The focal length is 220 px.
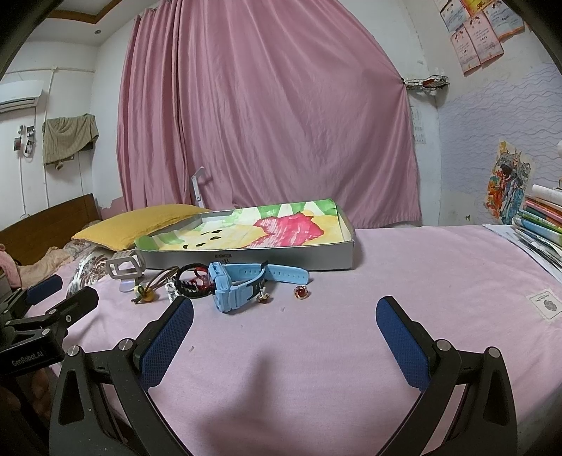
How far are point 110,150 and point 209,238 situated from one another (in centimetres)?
225.9

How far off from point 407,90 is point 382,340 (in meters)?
1.572

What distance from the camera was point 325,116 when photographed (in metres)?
1.208

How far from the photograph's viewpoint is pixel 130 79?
129.3 cm

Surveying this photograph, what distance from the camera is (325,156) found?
1.292 meters

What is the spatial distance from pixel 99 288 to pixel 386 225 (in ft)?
4.856

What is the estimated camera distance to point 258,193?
4.873ft

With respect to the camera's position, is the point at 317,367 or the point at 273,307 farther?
the point at 273,307

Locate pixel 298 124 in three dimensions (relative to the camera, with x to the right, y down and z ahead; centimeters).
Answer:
(10.7, -65.5, 126.2)

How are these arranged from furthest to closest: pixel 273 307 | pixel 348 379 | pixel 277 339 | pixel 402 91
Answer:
pixel 402 91
pixel 273 307
pixel 277 339
pixel 348 379

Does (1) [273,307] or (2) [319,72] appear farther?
(2) [319,72]

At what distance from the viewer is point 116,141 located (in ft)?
4.946

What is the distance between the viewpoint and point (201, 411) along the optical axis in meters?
0.095

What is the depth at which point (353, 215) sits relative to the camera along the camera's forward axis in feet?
4.542

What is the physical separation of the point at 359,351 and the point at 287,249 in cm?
14.3

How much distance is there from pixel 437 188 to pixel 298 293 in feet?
4.921

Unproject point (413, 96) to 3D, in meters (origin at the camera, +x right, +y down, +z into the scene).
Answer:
(0.885, -0.901, 1.062)

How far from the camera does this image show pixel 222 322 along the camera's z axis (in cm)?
18.6

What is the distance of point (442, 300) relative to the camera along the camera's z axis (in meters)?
0.166

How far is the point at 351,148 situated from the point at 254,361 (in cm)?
133.3

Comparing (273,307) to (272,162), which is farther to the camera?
(272,162)

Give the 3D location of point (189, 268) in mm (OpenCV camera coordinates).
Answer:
(-121, 52, 264)

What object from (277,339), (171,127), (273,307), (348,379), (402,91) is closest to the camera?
(348,379)
